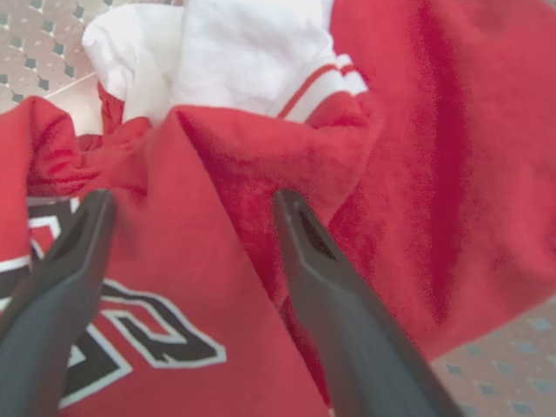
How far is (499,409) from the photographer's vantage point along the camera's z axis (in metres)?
0.17

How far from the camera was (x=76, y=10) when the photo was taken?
0.14 m

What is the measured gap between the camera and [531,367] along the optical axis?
175mm

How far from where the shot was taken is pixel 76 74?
0.17 meters

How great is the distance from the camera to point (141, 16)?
15.3 cm

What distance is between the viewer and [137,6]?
0.506 feet

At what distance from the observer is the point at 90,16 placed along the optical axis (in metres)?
0.15

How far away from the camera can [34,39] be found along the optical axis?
141 mm

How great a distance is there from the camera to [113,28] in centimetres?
15.1
